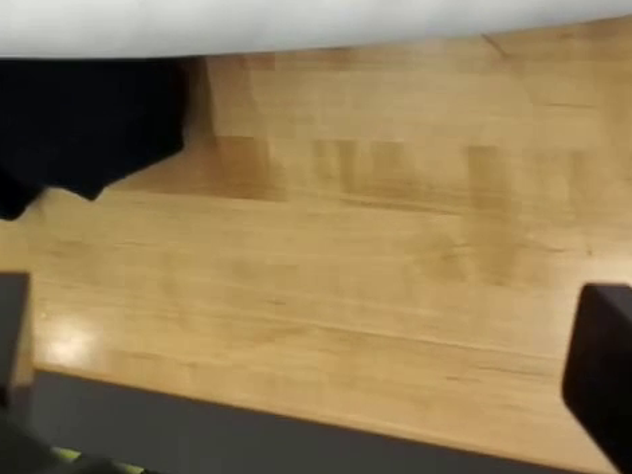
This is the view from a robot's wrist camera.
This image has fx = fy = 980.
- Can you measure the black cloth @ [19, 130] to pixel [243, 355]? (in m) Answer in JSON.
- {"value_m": 0.136}
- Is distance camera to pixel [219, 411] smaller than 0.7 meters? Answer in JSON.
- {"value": true}
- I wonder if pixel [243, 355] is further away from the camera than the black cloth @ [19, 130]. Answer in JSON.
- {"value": true}
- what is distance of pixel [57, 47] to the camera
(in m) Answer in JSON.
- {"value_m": 0.318}
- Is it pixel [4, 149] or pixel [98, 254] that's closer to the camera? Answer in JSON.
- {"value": "pixel [4, 149]"}
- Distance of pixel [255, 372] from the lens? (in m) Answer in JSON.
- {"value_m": 0.423}
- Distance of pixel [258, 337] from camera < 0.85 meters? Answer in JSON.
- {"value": true}
